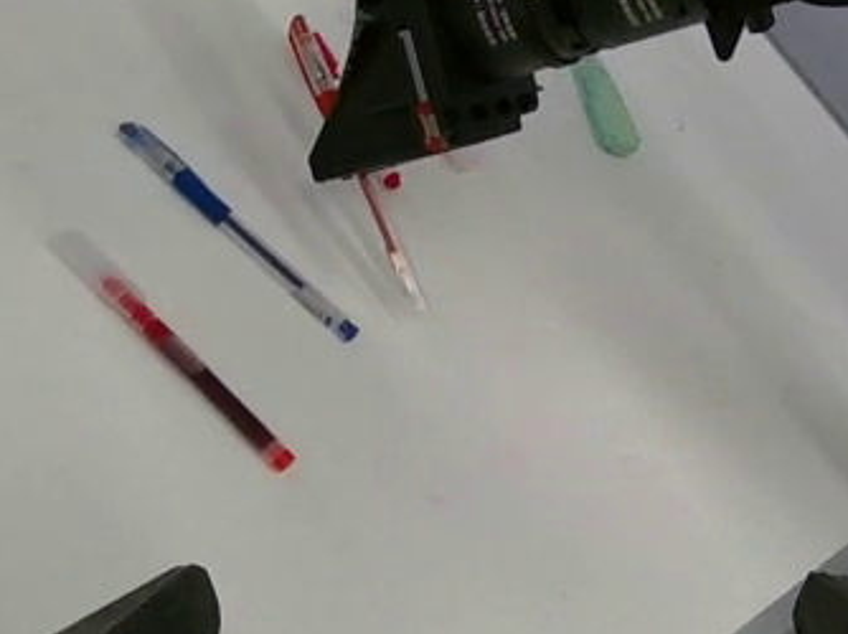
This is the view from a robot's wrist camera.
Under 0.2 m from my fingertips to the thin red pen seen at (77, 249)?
No
